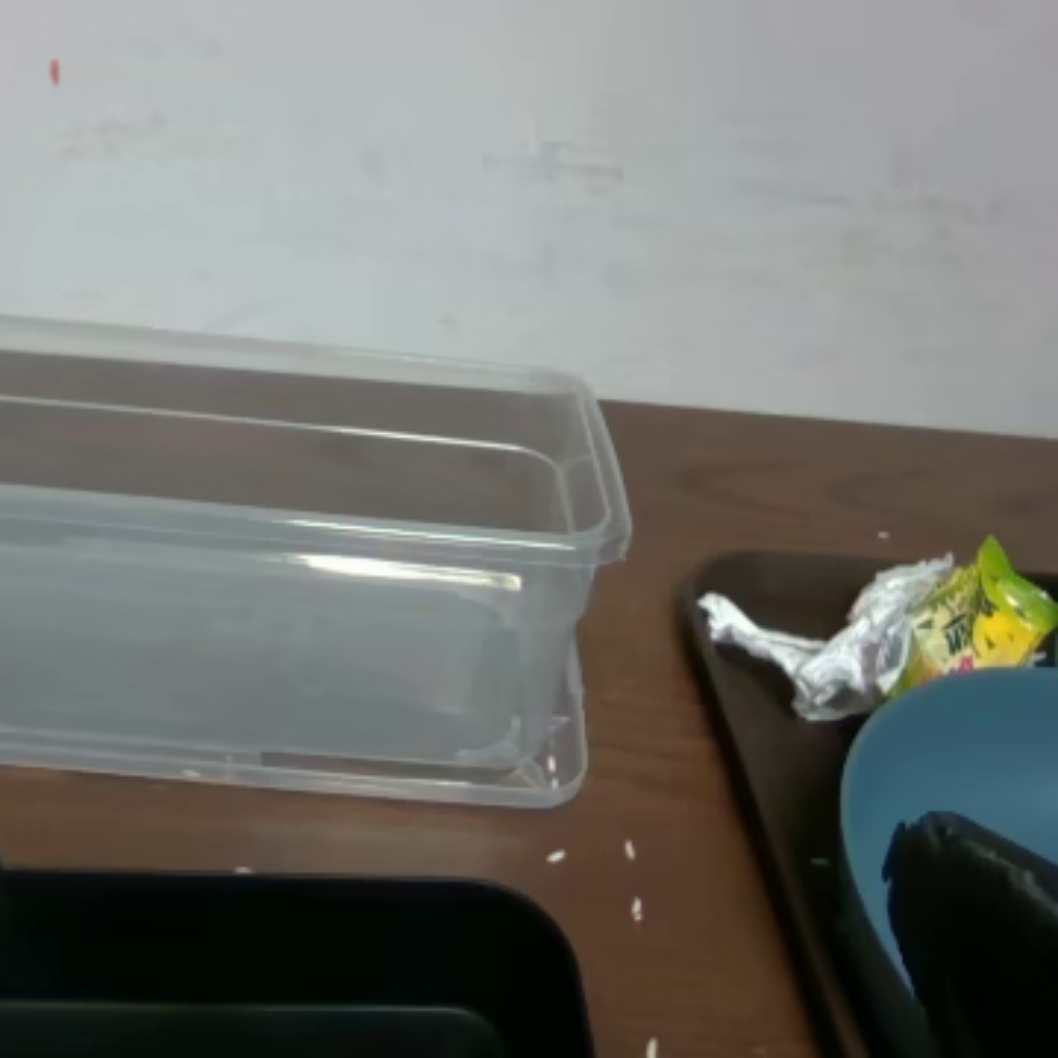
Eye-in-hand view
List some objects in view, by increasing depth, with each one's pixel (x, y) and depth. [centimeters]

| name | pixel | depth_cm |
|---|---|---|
| black tray | [786, 771] | 33.2 |
| crumpled silver wrapper | [853, 671] | 33.4 |

